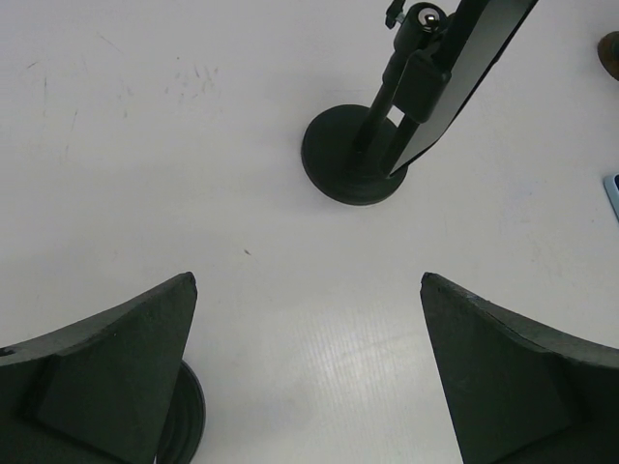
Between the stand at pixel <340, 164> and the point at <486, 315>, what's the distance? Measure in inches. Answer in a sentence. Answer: The stand at pixel <340, 164> and the point at <486, 315> sit about 11.5 inches from each other.
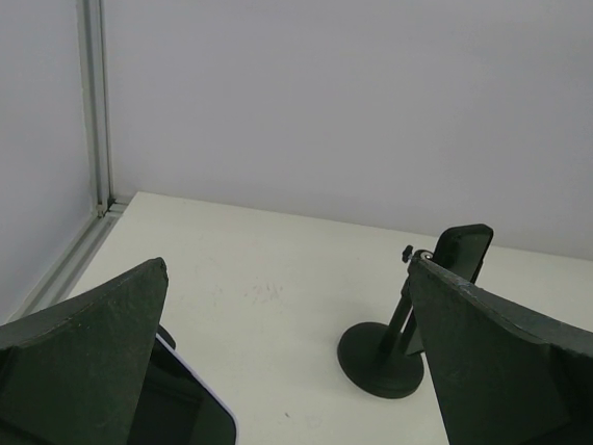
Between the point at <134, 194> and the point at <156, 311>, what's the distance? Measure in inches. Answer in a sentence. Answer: The point at <134, 194> and the point at <156, 311> sit about 27.4 inches from each other.
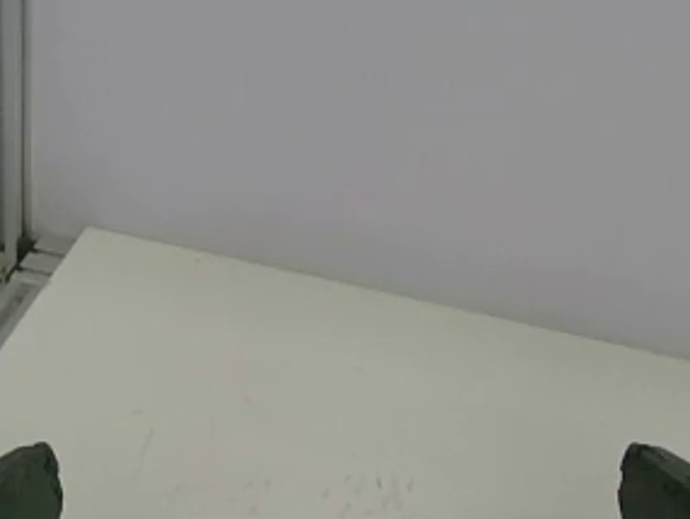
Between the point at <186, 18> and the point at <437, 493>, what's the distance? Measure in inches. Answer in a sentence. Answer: The point at <186, 18> and the point at <437, 493> sit about 14.7 inches from each other.
